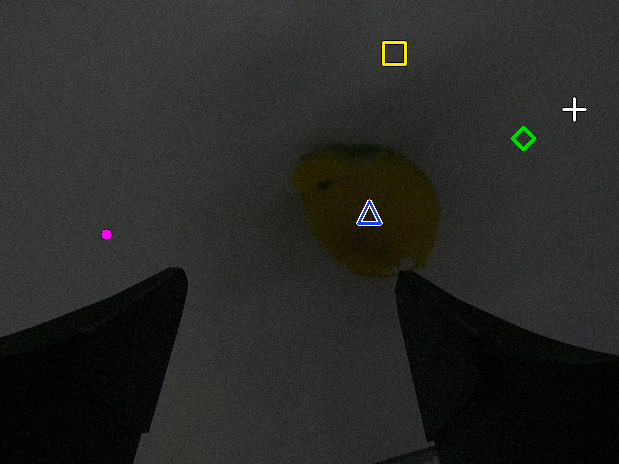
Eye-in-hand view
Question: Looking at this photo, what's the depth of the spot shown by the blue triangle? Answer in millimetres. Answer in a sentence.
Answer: It's roughly 179 millimeters from the lens.

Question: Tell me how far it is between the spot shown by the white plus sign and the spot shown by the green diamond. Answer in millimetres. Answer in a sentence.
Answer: It comes to 27 millimeters.

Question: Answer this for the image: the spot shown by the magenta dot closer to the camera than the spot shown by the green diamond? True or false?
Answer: False.

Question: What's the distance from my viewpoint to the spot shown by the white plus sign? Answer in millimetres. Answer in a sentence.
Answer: It's roughly 198 millimeters from the lens.

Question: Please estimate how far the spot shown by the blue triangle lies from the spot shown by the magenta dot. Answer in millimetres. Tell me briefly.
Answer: Around 181 millimeters, point to point.

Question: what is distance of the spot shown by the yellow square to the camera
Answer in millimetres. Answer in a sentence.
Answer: Its depth is about 190 millimeters.

